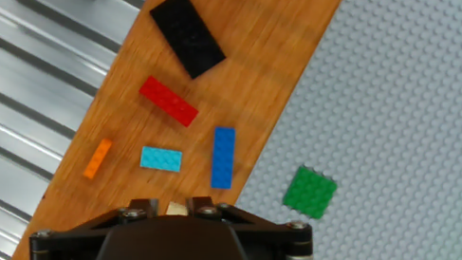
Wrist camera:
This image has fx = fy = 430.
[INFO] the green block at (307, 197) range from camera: 34 centimeters
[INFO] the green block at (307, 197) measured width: 3 centimeters
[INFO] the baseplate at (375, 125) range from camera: 33 centimeters
